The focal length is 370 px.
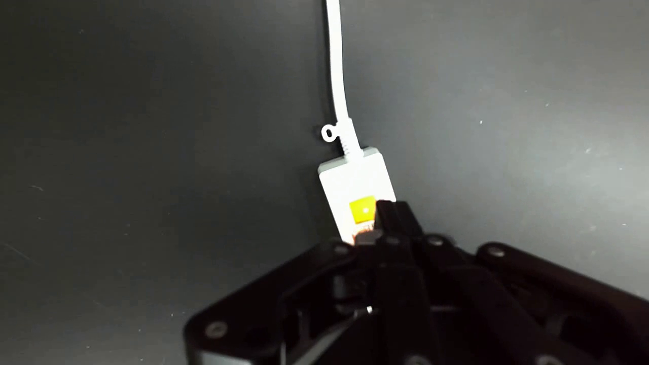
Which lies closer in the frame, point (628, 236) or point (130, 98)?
point (130, 98)

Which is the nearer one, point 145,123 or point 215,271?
point 145,123

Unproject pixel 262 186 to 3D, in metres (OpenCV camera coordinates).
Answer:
(-0.054, 0.002, 0.314)

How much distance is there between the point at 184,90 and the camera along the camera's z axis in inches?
11.52

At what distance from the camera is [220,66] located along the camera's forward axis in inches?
11.40

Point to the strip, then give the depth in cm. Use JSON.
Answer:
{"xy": [350, 178], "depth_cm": 28.2}

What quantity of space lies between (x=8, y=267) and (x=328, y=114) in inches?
11.90

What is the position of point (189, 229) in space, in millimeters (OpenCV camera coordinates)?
(-117, 39, 319)

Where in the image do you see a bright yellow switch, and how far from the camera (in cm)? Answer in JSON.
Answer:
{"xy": [363, 209], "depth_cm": 28.8}

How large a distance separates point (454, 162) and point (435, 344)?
263 mm

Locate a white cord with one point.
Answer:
(336,61)

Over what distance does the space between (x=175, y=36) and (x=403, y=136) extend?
19.5 centimetres

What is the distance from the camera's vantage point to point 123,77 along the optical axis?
0.945ft

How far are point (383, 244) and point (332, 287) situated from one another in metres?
0.02

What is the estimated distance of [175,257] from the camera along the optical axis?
1.063 feet

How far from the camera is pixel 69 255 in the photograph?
1.046 ft

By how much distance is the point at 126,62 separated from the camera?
286mm

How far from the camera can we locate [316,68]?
29.3cm

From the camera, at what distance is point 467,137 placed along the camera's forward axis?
31.2cm

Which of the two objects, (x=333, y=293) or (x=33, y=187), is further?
(x=33, y=187)
